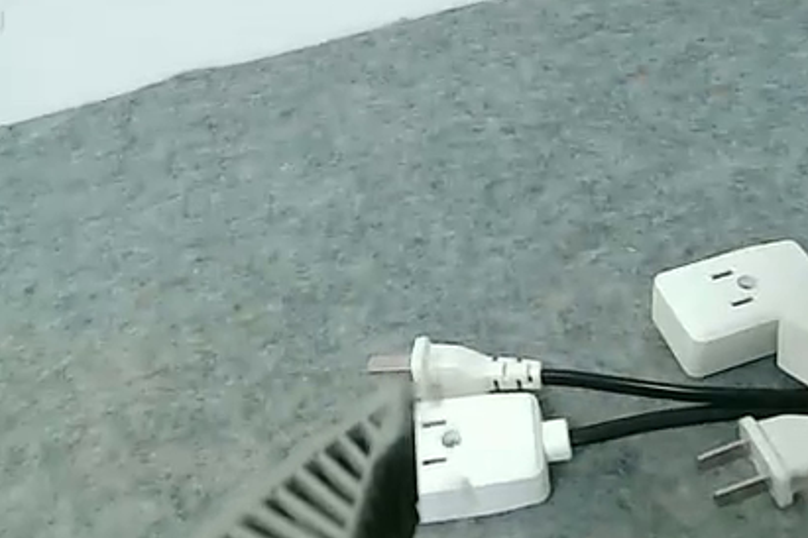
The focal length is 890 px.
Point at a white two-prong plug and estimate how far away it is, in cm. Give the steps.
Location: (793, 452)
Edge pixels: (790, 415), (799, 491)
Size in the image = sqrt((799 - 790)^2 + (491 - 415)^2) = 77 px
True size ≈ 2.0 cm
Depth = focal length * true size / size in the image = 890 * 2.0 / 77 = 23.1 cm
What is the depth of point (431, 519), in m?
0.247
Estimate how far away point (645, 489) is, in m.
0.245
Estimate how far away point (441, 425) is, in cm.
24.9
